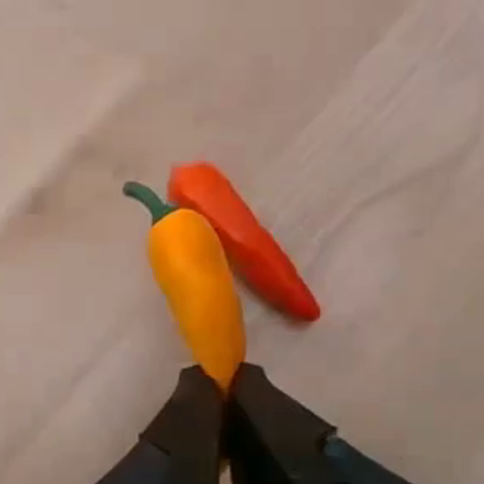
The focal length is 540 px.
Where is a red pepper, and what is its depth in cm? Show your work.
Position in the image: (245, 243)
Endpoints: (177, 167), (317, 319)
Span in the image = sqrt((317 - 177)^2 + (319 - 167)^2) = 207 px
Actual span ≈ 5.1 cm
Depth = focal length * actual span / span in the image = 540 * 5.1 / 207 = 13.3 cm
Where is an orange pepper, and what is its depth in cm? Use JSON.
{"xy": [198, 292], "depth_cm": 12.5}
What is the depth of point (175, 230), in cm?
12.9
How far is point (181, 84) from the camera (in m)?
0.15
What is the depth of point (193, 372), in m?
0.10
